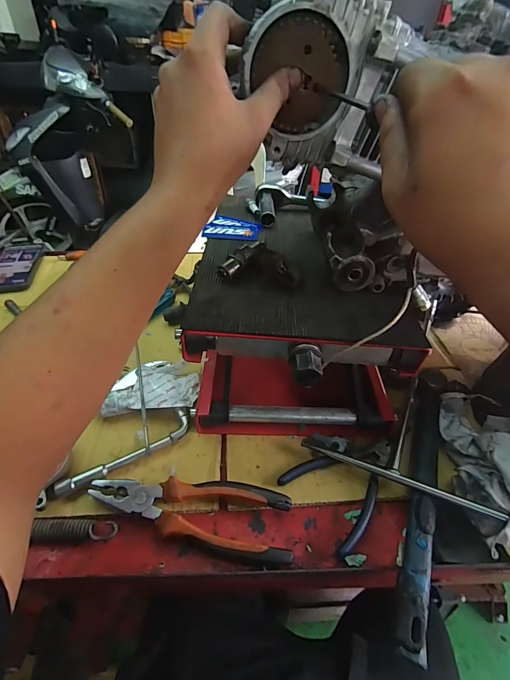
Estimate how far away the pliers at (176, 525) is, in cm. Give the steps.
Edges: (91, 496), (291, 552)
Physical span across the view ~ 20.3 cm
Span in pixels = sqrt((291 - 91)**2 + (552 - 496)**2) = 208 px
Focal length ~ 340 px
Depth = focal length * physical span / span in pixels = 340 * 20.3 / 208 = 33.2 cm
